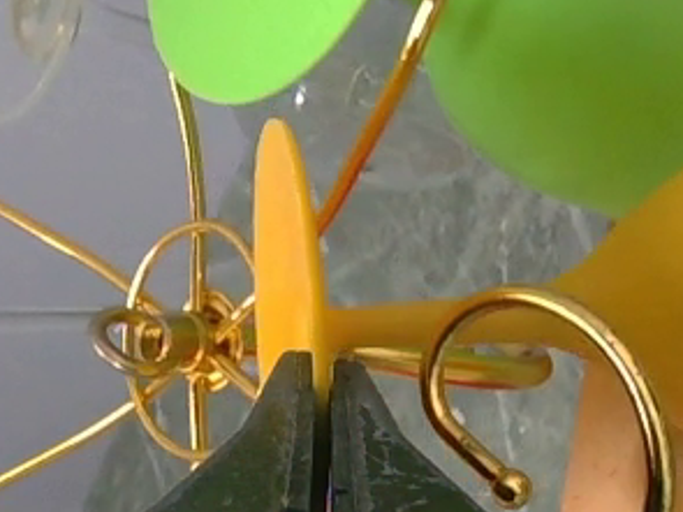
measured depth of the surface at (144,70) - 609 millimeters
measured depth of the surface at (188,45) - 185 millimeters
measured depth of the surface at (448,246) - 563 millimeters
